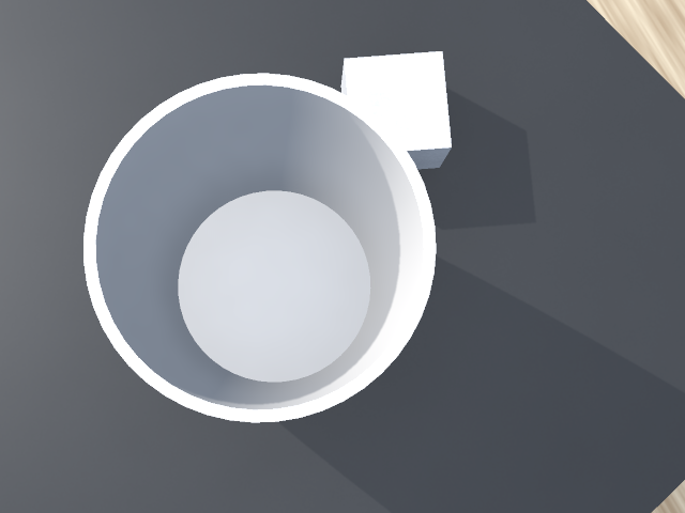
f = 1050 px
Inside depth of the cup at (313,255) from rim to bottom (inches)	3.7 inches
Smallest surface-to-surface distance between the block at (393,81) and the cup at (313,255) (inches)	0.3 inches
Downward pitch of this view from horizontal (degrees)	83 deg
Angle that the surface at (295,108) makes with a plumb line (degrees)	1 deg
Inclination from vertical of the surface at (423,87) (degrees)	90 deg
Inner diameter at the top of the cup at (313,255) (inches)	2.7 inches
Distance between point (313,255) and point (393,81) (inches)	2.2 inches
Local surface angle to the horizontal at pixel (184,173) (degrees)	87 deg
